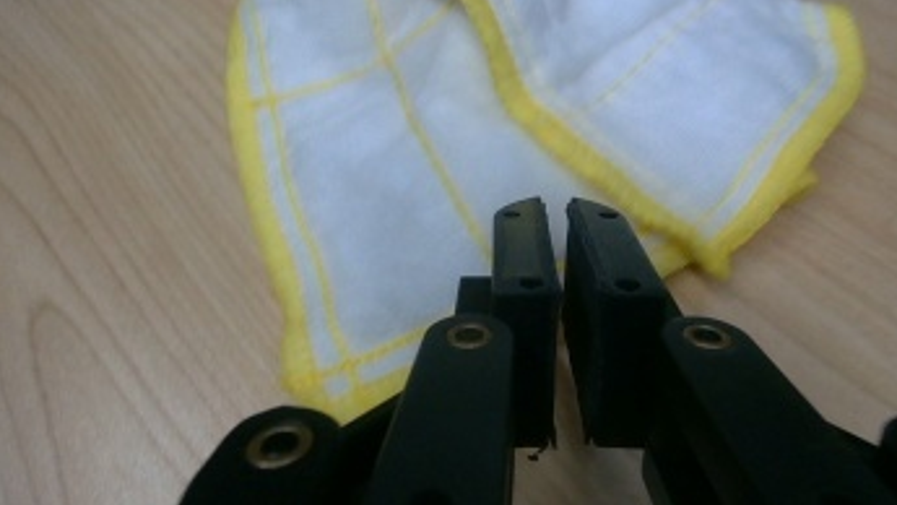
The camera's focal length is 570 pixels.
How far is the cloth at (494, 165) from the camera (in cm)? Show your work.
True size ~ 13.2 cm
Edges: (240, 165), (809, 165)
Apparent size = 809 - 240 = 569 px
Distance = focal length * true size / apparent size = 570 * 13.2 / 569 = 13.2 cm
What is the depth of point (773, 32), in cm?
16.0
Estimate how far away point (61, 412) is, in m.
0.111
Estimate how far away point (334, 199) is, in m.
0.125
